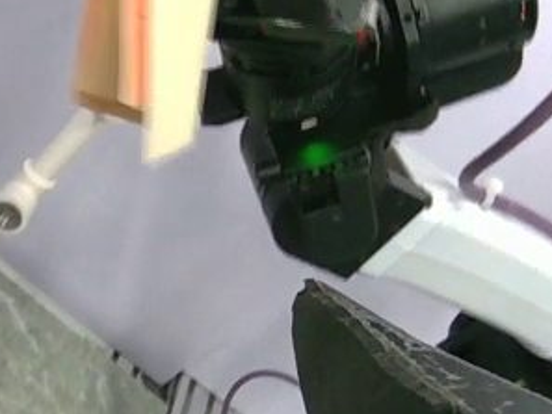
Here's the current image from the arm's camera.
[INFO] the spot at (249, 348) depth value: 936 mm
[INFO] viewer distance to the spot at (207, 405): 947 mm
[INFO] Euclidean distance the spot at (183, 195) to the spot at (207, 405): 262 mm
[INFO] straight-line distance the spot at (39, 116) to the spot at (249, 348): 356 mm
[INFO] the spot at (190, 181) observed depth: 848 mm
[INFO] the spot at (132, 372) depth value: 889 mm
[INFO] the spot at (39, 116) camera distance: 823 mm
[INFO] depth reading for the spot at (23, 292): 845 mm
